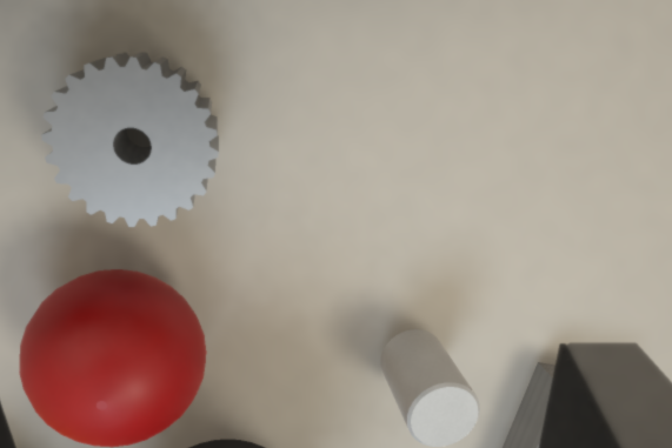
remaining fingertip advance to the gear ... 0.08 metres
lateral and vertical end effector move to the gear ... Left 0.04 metres / up 0.01 metres
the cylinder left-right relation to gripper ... Right
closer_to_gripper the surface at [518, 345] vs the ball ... The ball
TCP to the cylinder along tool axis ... 0.07 metres
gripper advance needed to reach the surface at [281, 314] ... 0.10 metres
